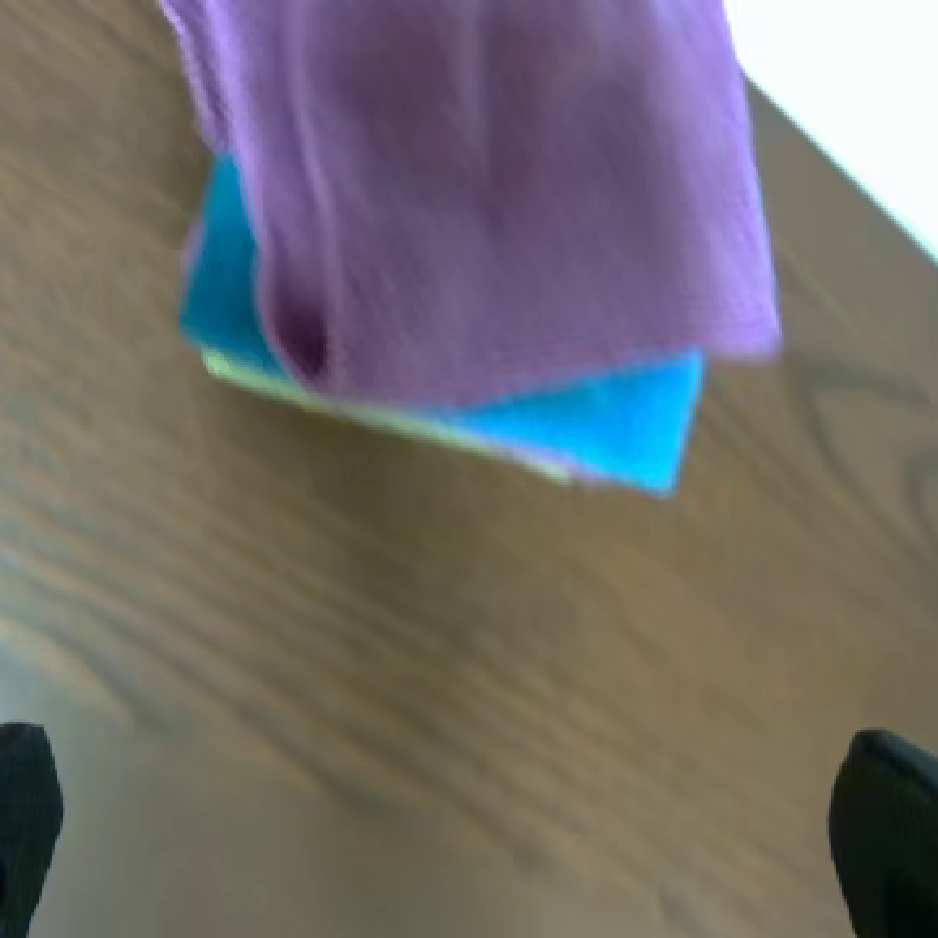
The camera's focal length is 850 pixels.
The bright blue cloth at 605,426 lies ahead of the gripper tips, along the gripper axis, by 0.165 meters.
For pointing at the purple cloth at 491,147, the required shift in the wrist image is up.
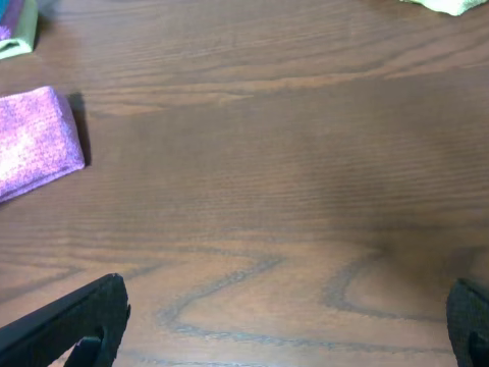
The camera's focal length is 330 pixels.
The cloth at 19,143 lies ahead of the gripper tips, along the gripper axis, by 0.265 meters.
